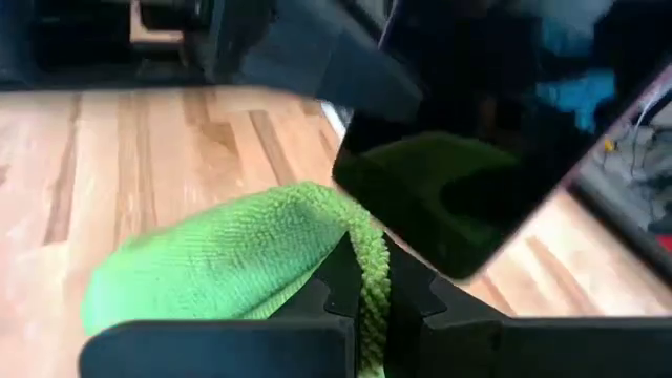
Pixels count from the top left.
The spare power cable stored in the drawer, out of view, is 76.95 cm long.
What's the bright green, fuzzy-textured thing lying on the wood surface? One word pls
cloth
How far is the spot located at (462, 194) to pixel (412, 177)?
1.8 cm
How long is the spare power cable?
The spare power cable is 76.95 cm long.
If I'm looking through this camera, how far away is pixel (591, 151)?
9.2 cm
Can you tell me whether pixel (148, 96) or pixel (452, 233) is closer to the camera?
pixel (452, 233)
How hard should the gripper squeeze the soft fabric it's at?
Firm grip is fine
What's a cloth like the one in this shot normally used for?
It's normally used for wiping and cleaning surfaces.
